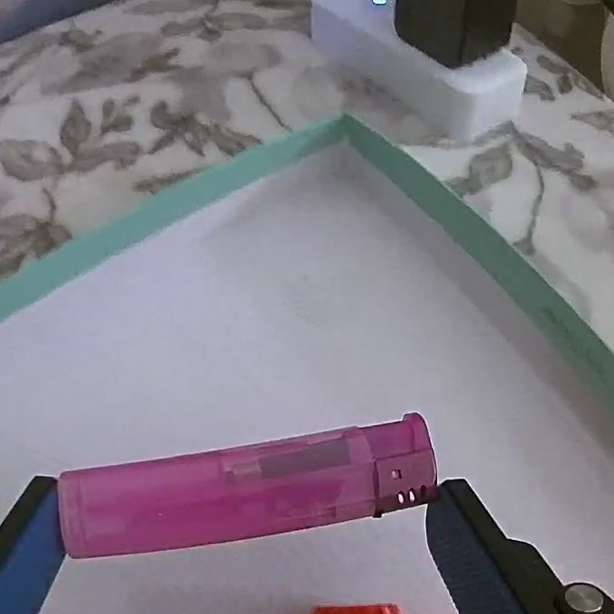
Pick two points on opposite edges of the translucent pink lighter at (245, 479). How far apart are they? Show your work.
Real span ≈ 1.9 cm
Endpoints: (240, 446), (255, 536)
Apparent span = √((255 − 240)² + (536 − 446)²) = 91 px
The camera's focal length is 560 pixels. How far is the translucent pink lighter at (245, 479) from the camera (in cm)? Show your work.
Depth = focal length × real span ÷ apparent span = 560 × 1.9 ÷ 91 = 11.7 cm
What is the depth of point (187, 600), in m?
0.141
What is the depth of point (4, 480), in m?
0.165
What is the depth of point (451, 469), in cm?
14.9
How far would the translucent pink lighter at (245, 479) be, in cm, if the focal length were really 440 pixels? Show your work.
Depth = focal length × real span ÷ apparent span = 440 × 1.9 ÷ 91 = 9.2 cm
